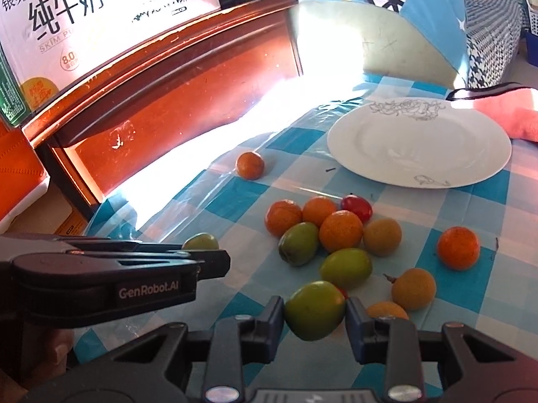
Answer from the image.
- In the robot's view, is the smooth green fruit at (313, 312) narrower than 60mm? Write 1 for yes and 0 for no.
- 1
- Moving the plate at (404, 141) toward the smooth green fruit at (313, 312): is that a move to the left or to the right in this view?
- Left
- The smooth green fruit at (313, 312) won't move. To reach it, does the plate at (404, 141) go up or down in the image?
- Down
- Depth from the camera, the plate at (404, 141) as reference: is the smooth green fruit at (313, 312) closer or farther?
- Closer
